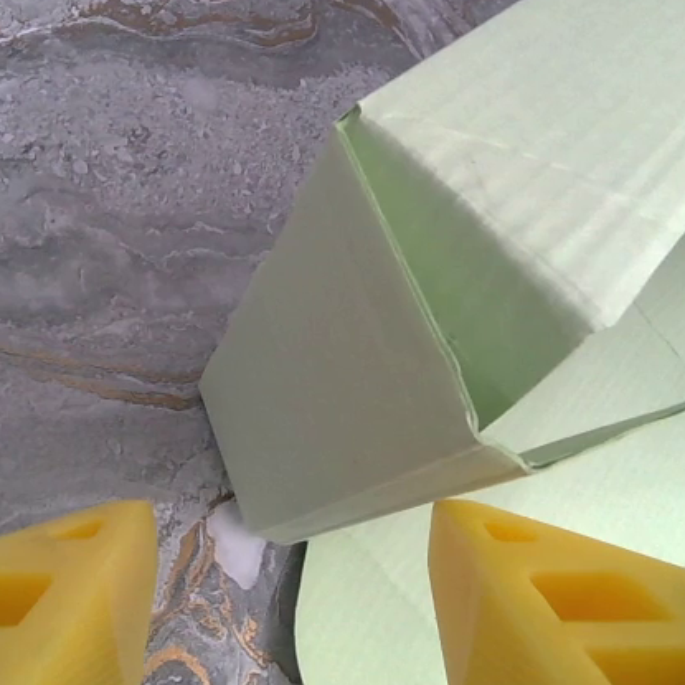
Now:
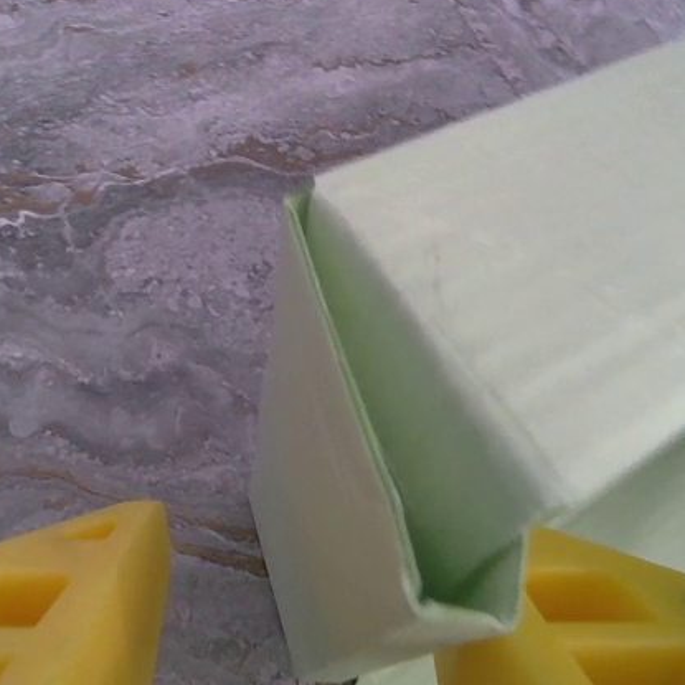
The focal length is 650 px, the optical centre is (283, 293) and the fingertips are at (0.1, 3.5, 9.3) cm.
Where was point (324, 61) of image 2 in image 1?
out of view
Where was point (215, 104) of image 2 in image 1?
out of view
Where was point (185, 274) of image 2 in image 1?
[66, 140]
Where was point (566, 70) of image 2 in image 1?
out of view
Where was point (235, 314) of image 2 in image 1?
[121, 178]
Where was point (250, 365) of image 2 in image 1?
[142, 226]
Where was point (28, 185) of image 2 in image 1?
out of view
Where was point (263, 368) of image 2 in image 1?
[156, 230]
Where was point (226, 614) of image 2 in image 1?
[153, 444]
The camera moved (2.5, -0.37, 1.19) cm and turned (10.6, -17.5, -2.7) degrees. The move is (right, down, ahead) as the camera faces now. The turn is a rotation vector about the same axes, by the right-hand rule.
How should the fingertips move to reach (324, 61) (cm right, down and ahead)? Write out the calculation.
Match in image 1: out of view, so can't triangulate
Estimated depth ≈ 23.0 cm
Right of the camera = (x - centre x) × depth / focal length = (324 - 283) × 23.0 / 650 = 1.5 cm
Down from the camera = (y - centre y) × depth / focal length = (61 - 293) × 23.0 / 650 = -8.2 cm
Offset = (right, down, depth) - fingertips = (1.5, -8.2, 23.0) - (0.1, 3.5, 9.3) = (1.4, -11.7, 13.7) cm
Between the fingers? no
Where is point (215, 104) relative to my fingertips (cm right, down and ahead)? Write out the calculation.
Match in image 1: out of view, so can't triangulate
Estimated depth ≈ 20.9 cm
Right of the camera = (x - centre x) × depth / focal length = (215 - 283) × 20.9 / 650 = -2.2 cm
Down from the camera = (y - centre y) × depth / focal length = (104 - 293) × 20.9 / 650 = -6.1 cm
Offset = (right, down, depth) - fingertips = (-2.2, -6.1, 20.9) - (0.1, 3.5, 9.3) = (-2.3, -9.6, 11.6) cm
Between the fingers? no
